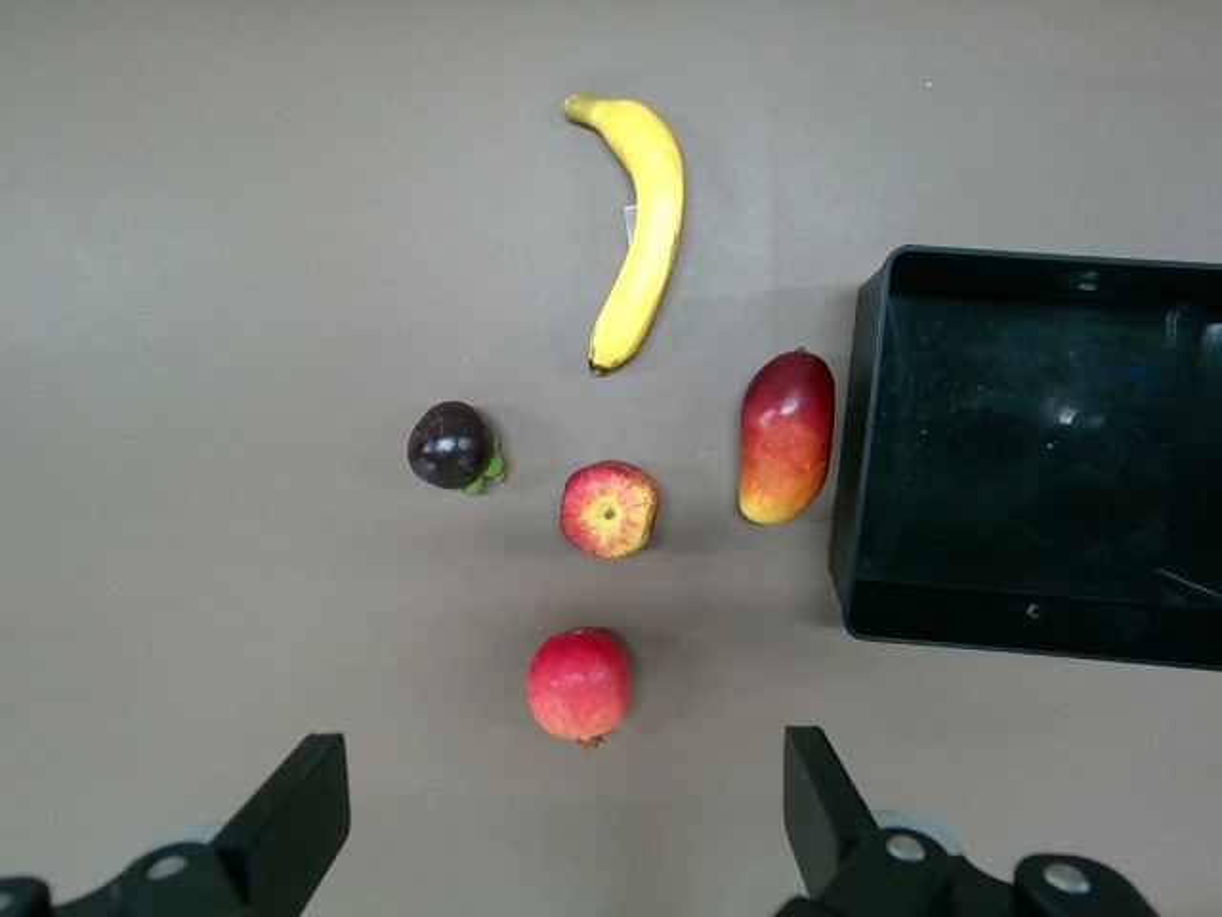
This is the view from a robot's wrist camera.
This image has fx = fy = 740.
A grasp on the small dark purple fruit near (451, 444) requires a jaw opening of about 6.1 centimetres.
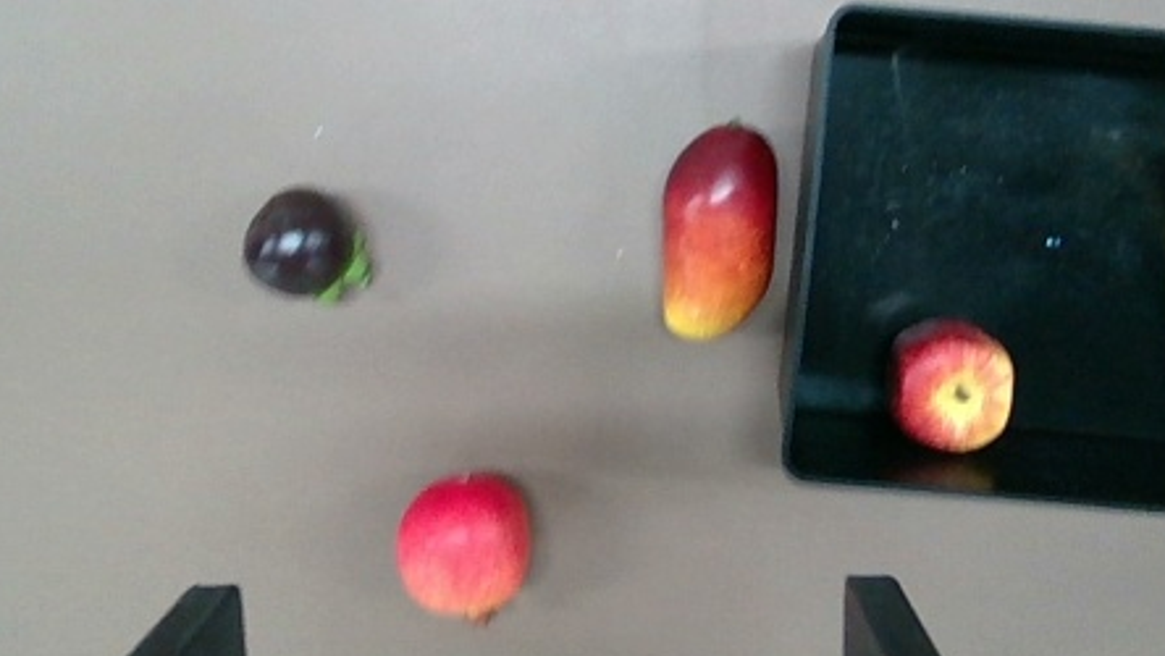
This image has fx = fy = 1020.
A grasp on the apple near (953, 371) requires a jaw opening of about 6.1 centimetres.
